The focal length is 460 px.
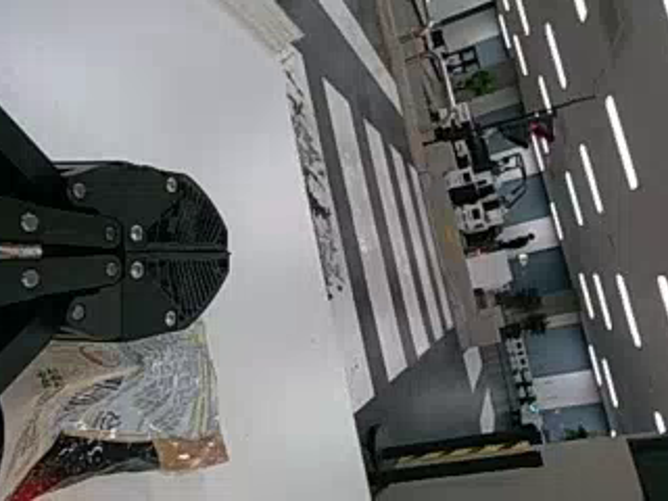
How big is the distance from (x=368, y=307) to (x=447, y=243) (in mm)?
4349

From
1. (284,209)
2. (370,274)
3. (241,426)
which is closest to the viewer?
(241,426)

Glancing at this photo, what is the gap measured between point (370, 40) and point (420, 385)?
4.231 metres

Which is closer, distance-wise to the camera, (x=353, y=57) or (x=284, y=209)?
(x=284, y=209)

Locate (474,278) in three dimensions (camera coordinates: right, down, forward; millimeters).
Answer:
(2694, 538, 8467)

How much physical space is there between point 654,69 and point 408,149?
297.9 centimetres

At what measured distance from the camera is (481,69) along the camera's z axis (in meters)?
13.517

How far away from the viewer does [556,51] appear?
25.297 ft

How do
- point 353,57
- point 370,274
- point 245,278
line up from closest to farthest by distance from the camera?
1. point 245,278
2. point 370,274
3. point 353,57

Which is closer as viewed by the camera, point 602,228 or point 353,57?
point 353,57

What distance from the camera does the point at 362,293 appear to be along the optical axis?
3025mm

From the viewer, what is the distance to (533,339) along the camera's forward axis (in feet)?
47.739

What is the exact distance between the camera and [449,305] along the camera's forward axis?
636.6 cm

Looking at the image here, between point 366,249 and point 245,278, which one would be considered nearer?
point 245,278

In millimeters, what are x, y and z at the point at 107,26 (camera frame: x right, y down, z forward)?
(-161, -161, 334)

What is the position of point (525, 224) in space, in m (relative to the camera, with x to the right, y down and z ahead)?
(6.410, -0.875, 14.727)

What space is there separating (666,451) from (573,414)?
1465.9cm

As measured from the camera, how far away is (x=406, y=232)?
15.571 feet

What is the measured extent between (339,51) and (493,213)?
670.3 cm

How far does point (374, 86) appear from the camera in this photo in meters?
5.079

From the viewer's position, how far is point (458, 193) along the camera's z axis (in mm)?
9110

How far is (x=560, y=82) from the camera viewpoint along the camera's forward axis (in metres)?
8.194

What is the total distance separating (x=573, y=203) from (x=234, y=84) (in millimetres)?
11442
